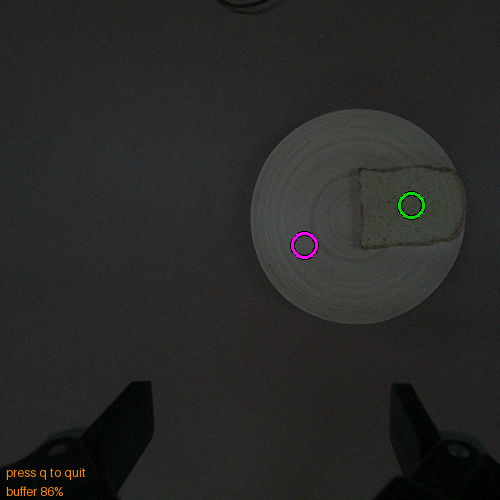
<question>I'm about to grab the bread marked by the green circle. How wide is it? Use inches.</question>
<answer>5.6</answer>
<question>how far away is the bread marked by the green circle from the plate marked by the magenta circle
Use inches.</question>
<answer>6.4</answer>
